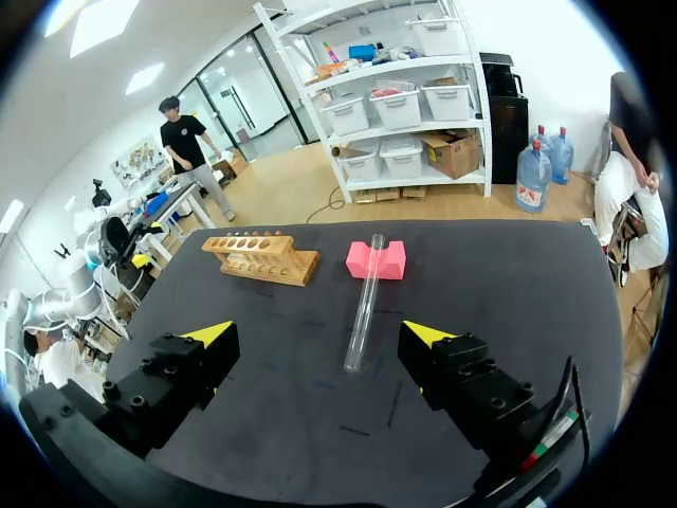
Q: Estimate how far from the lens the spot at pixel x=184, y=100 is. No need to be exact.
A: Roughly 334 centimetres.
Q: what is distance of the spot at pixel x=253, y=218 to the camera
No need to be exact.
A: The spot at pixel x=253, y=218 sits about 239 centimetres away.
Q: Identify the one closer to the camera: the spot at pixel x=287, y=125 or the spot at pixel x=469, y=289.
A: Going with the spot at pixel x=469, y=289.
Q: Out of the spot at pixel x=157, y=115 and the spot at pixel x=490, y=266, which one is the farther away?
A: It would be the spot at pixel x=157, y=115.
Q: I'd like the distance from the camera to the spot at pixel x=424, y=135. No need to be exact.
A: That's 128 centimetres.
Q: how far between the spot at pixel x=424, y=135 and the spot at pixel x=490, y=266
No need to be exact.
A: roughly 135 centimetres
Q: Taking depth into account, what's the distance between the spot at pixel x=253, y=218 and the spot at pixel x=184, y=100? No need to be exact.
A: Roughly 375 centimetres in a straight line.
